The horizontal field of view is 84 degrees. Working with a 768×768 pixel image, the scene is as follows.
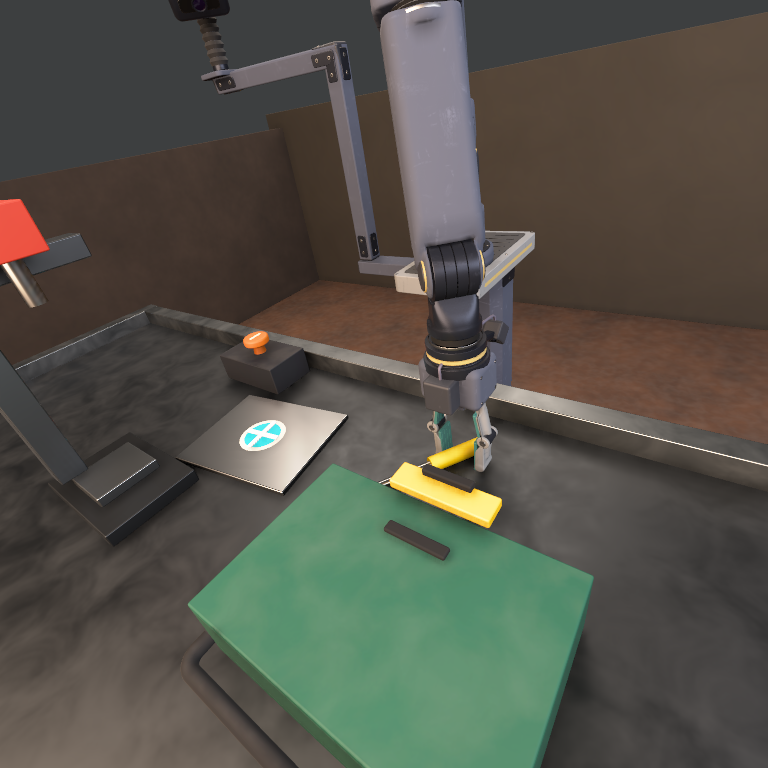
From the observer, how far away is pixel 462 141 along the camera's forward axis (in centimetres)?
34.9

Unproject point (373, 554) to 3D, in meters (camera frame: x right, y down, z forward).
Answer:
(-0.009, 0.142, 0.351)

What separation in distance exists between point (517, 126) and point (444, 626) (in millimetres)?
2626

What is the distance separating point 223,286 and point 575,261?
2.37 metres

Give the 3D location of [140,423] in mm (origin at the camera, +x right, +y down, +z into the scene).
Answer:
(-409, 66, 710)

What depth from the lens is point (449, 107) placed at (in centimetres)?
34.1

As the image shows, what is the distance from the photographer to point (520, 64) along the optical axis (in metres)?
2.14

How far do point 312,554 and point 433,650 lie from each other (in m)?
0.13

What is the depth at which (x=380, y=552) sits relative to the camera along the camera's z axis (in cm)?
35.2

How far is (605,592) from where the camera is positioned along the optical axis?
1.211 feet

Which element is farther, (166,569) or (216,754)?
(166,569)

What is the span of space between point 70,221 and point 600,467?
9.196 ft

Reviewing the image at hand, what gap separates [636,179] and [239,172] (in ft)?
8.18

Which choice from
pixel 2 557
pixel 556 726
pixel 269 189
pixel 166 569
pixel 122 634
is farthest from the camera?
pixel 269 189

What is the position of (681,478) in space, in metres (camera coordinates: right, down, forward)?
(0.320, 0.102, 0.455)

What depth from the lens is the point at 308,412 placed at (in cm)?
64.9

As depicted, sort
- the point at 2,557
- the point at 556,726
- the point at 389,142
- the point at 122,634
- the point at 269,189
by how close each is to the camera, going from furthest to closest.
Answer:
the point at 269,189 > the point at 389,142 > the point at 2,557 > the point at 122,634 > the point at 556,726

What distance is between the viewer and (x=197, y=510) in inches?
20.64

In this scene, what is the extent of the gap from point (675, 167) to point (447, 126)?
227.6 cm

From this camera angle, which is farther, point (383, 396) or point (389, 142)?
point (389, 142)

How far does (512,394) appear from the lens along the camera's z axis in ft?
1.86

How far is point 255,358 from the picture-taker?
734mm

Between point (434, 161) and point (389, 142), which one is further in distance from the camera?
point (389, 142)
